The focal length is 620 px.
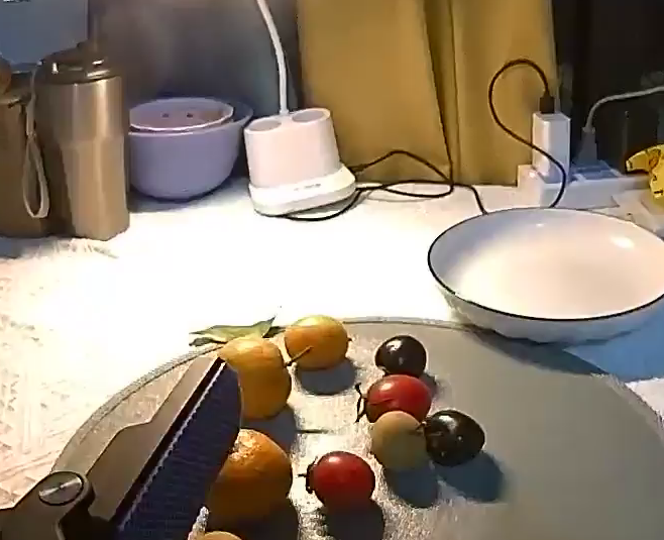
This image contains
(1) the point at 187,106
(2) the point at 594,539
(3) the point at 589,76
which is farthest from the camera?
(1) the point at 187,106

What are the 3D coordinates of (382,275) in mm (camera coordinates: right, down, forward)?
(39, 4, 477)

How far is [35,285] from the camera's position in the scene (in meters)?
0.475

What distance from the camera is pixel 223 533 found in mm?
236

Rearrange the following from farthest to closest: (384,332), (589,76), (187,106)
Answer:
1. (187,106)
2. (589,76)
3. (384,332)

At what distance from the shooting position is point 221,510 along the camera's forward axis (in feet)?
0.827

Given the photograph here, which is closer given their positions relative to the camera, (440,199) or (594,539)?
(594,539)

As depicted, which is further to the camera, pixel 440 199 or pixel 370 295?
pixel 440 199

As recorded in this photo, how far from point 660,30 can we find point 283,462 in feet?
1.964

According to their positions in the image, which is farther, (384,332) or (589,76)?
(589,76)

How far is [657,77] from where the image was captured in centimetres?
59.8

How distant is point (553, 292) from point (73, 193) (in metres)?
0.412

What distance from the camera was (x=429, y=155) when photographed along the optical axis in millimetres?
648

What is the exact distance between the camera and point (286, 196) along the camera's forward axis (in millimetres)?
600

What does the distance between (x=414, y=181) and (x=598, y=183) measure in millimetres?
201

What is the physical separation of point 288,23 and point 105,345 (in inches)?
15.66

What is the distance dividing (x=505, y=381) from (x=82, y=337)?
281 mm

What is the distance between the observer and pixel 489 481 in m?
0.271

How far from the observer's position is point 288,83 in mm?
626

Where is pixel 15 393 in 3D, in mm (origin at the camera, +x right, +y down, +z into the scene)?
(-202, 82, 353)

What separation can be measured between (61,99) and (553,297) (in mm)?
425

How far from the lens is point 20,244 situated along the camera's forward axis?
1.775ft

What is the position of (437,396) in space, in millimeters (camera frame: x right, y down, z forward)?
(56, 70, 334)
